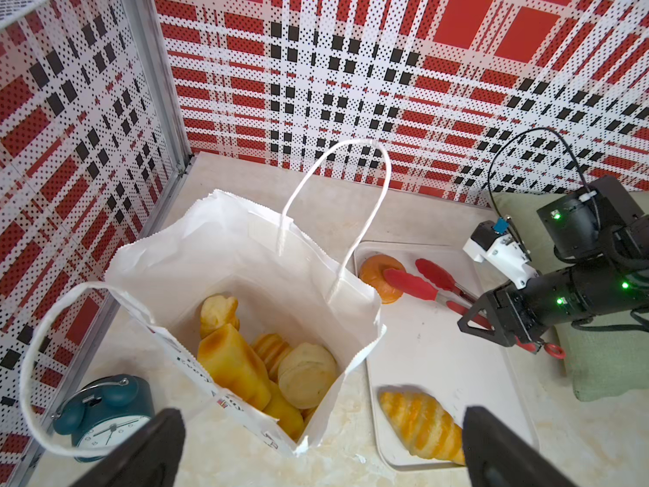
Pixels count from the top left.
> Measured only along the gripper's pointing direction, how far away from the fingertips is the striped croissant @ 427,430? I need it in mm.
198 mm
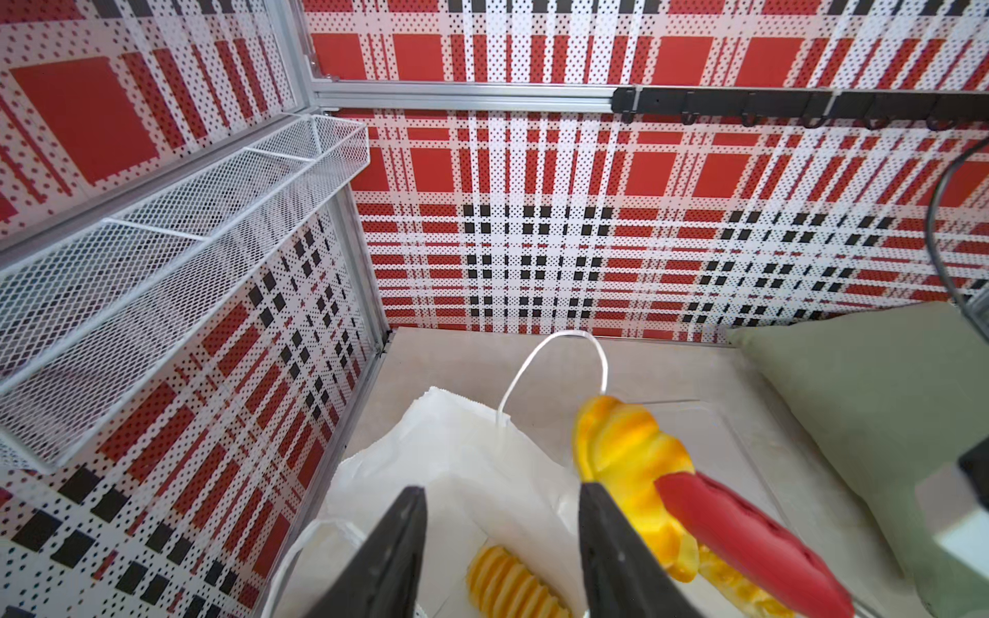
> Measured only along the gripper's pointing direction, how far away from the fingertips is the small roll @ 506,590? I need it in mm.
156 mm
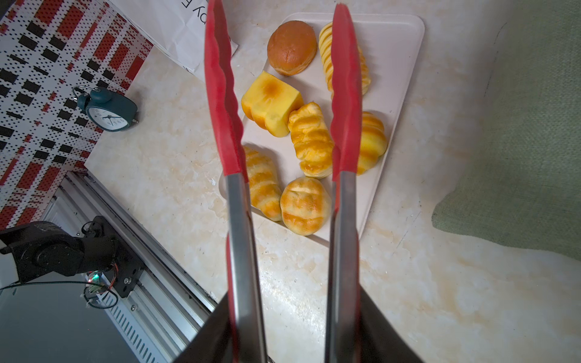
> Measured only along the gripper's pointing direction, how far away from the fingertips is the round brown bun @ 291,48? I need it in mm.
361 mm
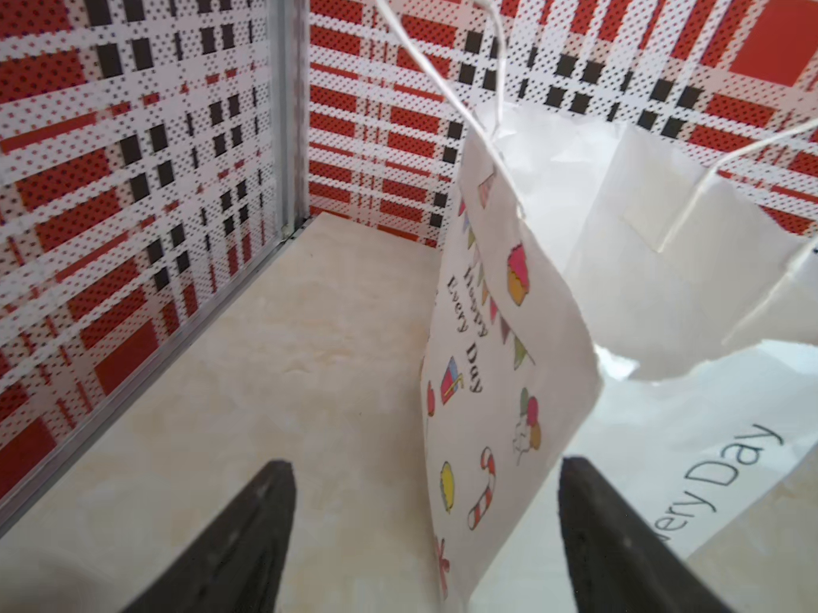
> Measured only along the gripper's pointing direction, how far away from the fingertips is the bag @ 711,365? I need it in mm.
25 mm
